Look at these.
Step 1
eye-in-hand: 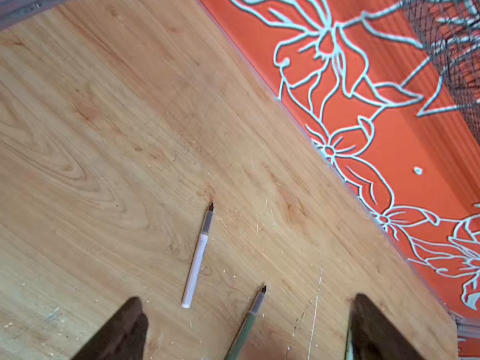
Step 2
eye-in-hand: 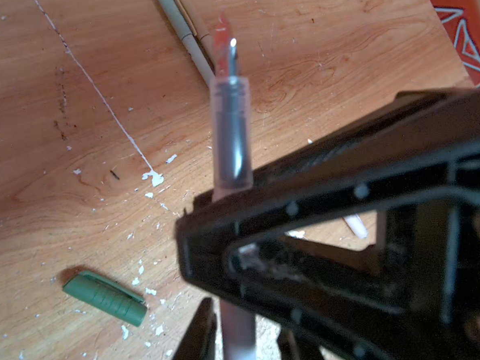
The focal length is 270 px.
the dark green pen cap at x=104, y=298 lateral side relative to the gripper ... left
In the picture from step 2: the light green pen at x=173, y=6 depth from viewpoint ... 26 centimetres
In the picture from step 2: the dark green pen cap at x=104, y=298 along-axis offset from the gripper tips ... 7 centimetres
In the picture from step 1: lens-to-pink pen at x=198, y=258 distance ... 34 centimetres
